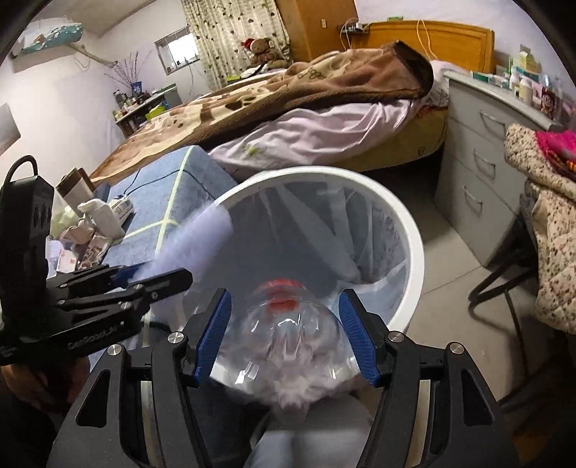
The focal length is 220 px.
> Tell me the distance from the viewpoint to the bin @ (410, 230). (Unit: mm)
164
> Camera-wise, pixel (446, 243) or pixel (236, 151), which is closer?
pixel (236, 151)
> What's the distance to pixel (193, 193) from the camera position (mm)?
373
